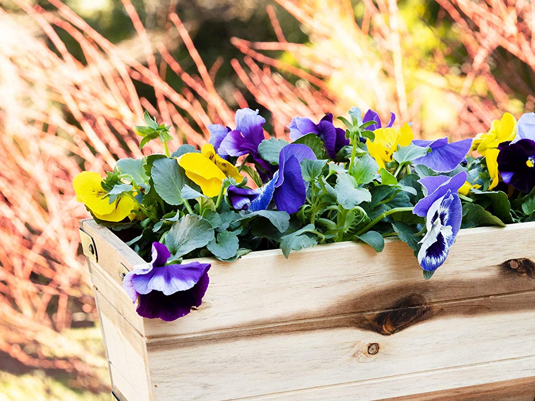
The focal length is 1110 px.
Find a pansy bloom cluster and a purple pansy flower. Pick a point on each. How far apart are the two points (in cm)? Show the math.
Pansy bloom cluster: pixel (324, 192), depth ≈ 89.2 cm
Purple pansy flower: pixel (440, 218), depth ≈ 87.0 cm
Difference across the image ≈ 9.4 cm
Depth difference = 89.2 - 87.0 = 2.2 cm
Distance = √(difference across the image² + depth difference²) = √(9.4² + 2.2²) = 9.7 cm
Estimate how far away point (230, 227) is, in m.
0.885
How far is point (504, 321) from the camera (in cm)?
96.0
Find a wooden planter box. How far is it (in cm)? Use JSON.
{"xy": [356, 341], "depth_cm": 91.5}
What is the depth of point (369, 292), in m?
0.906
